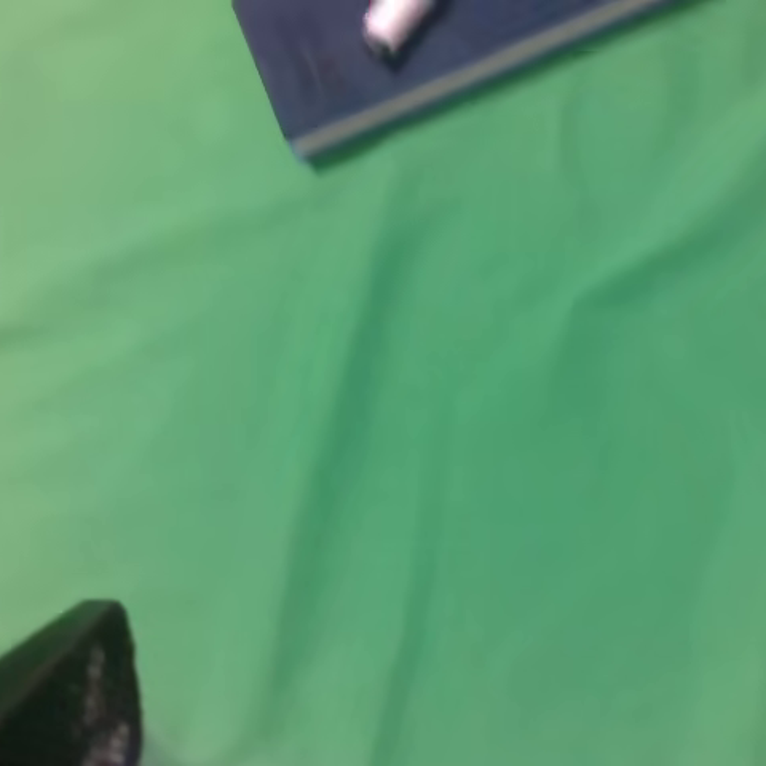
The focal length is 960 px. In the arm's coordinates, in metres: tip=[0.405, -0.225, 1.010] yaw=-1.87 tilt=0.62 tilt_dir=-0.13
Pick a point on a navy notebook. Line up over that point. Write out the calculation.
Navy notebook: at (334, 94)
Spot straight below the gripper: (558, 611)
Gap right in the image: about -0.092 m
Gap up in the image: about 0.222 m
Image right, in the arm's axes = (cos(yaw), sin(yaw)) = (cos(-1.87), sin(-1.87)) = (-0.295, -0.956)
Image up, in the arm's axes = (-sin(yaw), cos(yaw)) = (0.956, -0.295)
Move = gap right * image right + gap up * image up = -0.092 * (-0.295, -0.956) + 0.222 * (0.956, -0.295) = (0.239, 0.022) m
Goal = tip + move = (0.405, -0.225) + (0.239, 0.022) = (0.644, -0.203) m
Length of the move = sqrt(0.239^2 + 0.022^2) = 0.240 m
Lined up already (within 0.02 m)? 0.240 >= 0.02, so no
